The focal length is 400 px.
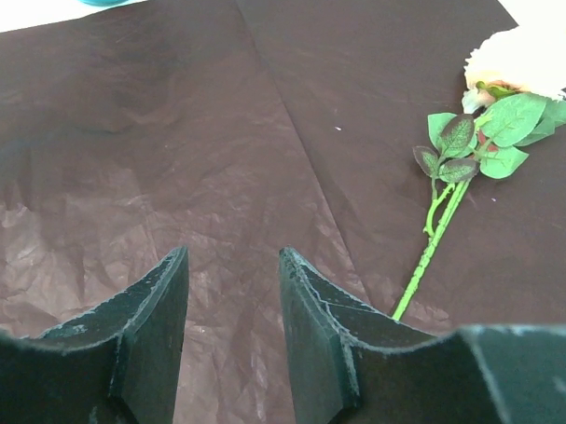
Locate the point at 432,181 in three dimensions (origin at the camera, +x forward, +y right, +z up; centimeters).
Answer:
(33.6, 11.7, 2.5)

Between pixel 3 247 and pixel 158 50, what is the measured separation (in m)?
0.231

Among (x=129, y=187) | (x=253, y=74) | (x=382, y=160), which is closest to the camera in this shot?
(x=129, y=187)

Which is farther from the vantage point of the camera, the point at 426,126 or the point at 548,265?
the point at 426,126

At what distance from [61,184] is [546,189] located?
0.397 meters

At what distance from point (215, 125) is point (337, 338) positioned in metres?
0.309

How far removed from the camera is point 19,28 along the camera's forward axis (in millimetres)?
386

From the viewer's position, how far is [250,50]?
39.3 centimetres

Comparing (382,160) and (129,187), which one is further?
(382,160)

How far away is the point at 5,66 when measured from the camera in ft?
1.194

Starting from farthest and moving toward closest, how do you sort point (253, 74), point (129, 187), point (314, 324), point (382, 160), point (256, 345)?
point (253, 74)
point (382, 160)
point (129, 187)
point (256, 345)
point (314, 324)

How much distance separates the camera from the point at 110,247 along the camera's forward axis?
0.297 m

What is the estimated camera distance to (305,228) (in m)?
0.320

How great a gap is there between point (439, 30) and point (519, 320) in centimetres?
28.4

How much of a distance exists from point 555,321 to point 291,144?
9.06 inches

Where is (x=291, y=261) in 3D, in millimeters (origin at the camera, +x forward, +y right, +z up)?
(125, 2, -15)

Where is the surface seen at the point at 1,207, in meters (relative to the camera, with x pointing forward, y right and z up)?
(0.302, -0.229, 0.004)

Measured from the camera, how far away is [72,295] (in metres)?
0.280

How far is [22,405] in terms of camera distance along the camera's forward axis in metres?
0.037

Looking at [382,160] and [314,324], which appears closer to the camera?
[314,324]

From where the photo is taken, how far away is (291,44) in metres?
0.401

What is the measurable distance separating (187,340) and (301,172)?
160 mm

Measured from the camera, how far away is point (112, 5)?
1.335 ft
